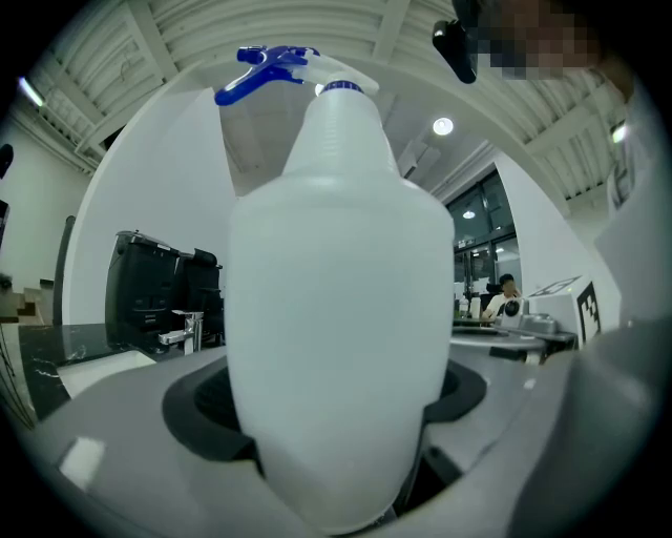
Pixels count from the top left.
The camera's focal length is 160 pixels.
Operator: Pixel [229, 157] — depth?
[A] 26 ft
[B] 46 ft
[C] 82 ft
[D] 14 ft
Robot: D
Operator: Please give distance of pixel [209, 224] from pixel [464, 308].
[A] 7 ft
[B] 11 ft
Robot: B
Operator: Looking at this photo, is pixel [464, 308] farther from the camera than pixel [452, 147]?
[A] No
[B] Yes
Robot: A
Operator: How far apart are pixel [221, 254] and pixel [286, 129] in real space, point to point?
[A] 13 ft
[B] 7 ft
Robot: A
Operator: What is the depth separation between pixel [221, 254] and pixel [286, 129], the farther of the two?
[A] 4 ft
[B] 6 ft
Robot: A
